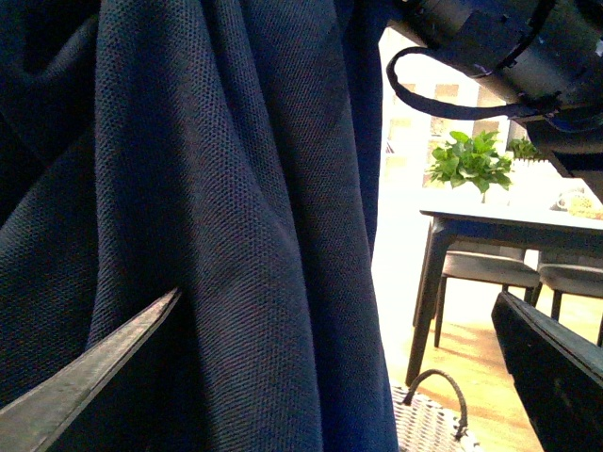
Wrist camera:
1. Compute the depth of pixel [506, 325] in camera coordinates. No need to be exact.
Relative to the camera, pixel [506, 325] sits at a depth of 9 cm.
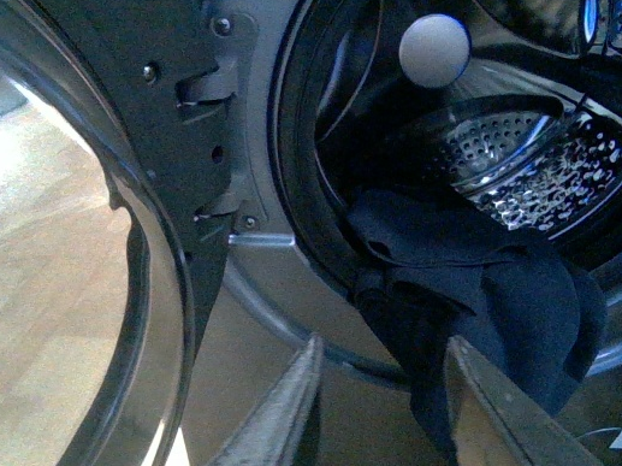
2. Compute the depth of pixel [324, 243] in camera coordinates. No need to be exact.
Relative to the camera, pixel [324, 243] sits at a depth of 42 cm.
